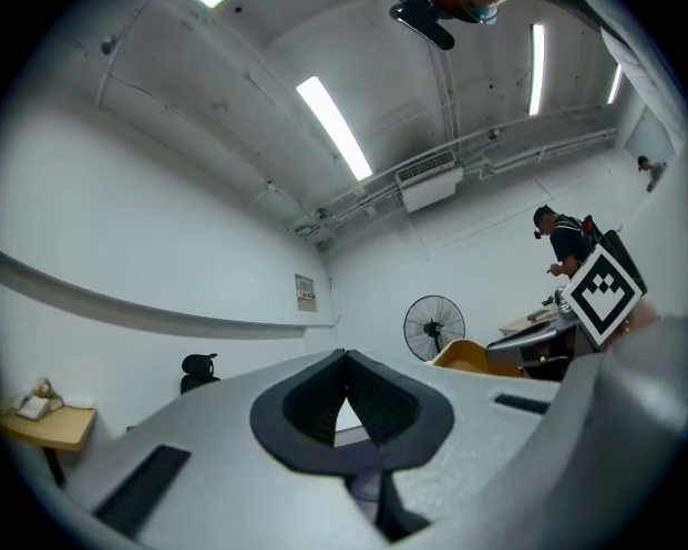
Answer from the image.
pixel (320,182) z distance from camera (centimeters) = 227.0
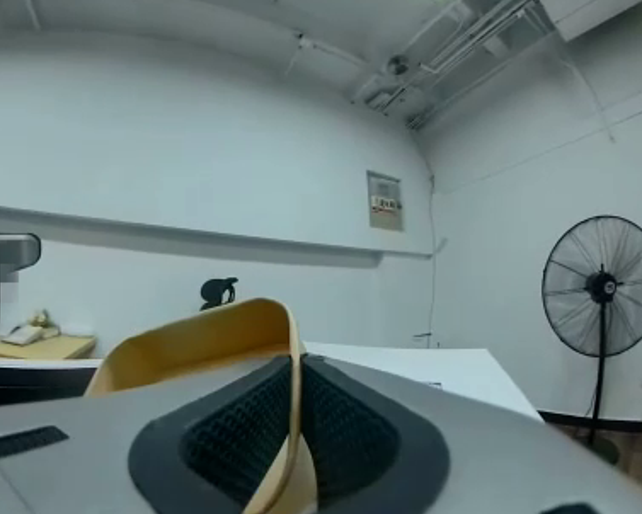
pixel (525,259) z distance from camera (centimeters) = 187.9
